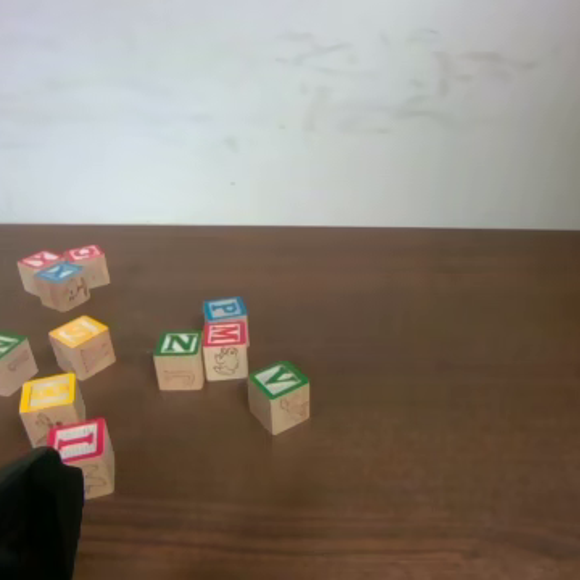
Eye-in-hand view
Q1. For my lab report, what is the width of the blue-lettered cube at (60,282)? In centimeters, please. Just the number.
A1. 4.0

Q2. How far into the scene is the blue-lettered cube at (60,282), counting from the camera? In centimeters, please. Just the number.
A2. 44.4

